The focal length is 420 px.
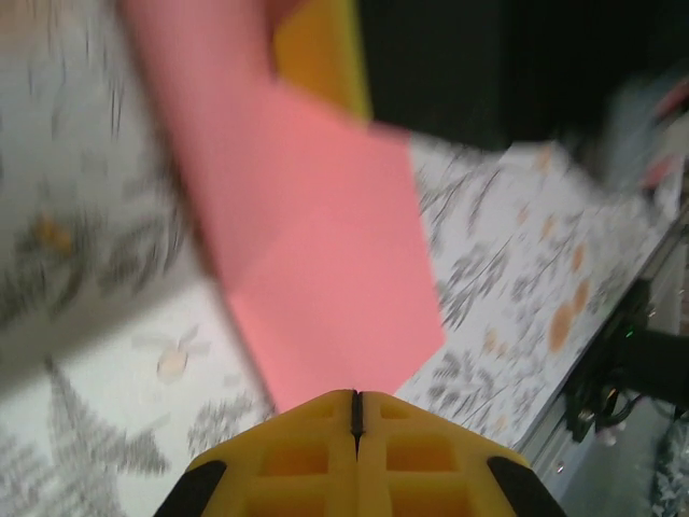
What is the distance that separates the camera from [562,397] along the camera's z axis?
352 mm

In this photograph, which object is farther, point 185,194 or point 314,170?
point 314,170

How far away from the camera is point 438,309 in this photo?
208 mm

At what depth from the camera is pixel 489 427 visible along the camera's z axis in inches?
10.49

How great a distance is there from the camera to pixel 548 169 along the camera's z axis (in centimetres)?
26.5

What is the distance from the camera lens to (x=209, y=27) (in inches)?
4.45

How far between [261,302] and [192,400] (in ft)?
0.119

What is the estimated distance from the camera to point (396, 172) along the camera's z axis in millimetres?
171

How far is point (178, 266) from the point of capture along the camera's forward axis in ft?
0.387

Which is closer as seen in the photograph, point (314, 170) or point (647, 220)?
point (314, 170)

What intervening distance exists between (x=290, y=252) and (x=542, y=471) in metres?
0.319

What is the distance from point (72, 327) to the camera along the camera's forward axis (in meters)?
0.103

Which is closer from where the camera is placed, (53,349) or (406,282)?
(53,349)

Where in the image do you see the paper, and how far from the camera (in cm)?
[323,237], 15.1 cm

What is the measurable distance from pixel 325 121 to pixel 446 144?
53 mm

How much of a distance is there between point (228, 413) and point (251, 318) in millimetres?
32

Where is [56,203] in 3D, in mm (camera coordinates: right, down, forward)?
(-68, -13, 97)

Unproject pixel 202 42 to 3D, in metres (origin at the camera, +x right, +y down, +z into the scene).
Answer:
(-0.039, -0.059, 0.113)
